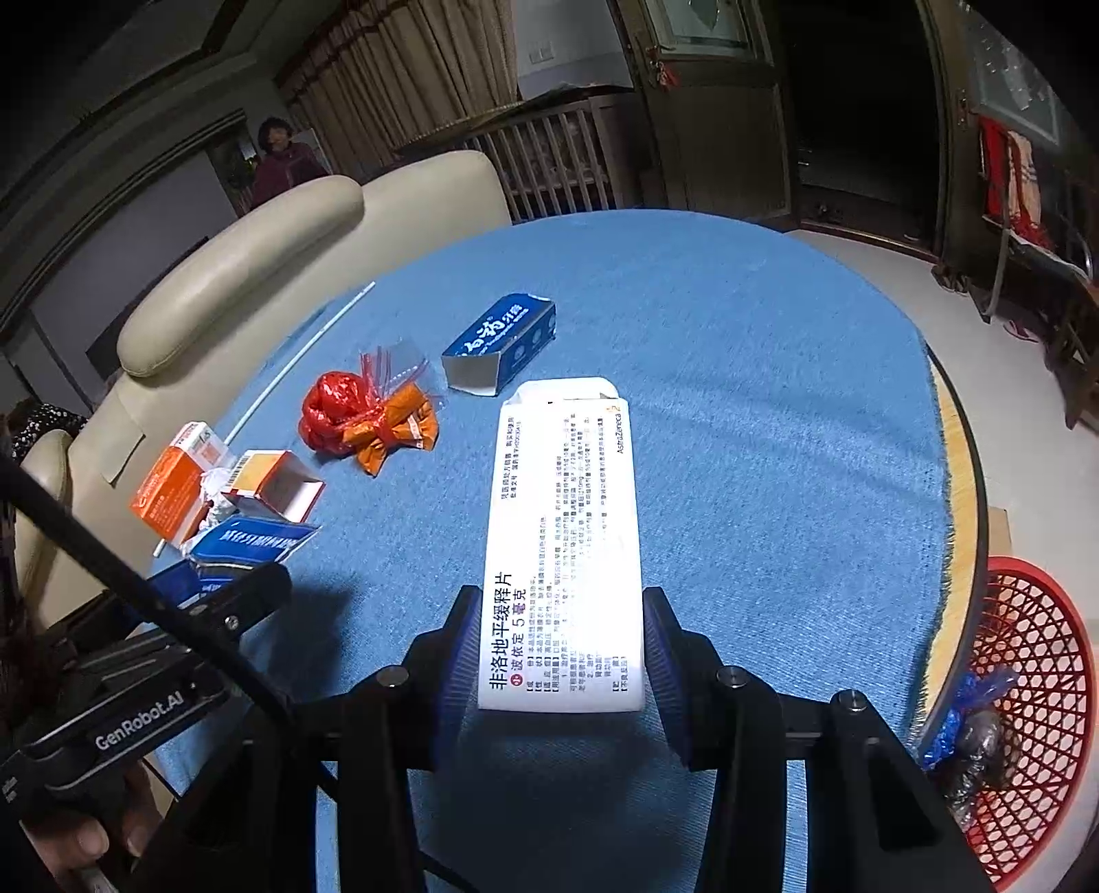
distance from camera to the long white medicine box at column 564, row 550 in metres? around 0.12 m
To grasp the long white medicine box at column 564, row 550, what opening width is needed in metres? around 0.05 m
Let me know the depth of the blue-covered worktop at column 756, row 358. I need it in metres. around 0.27 m
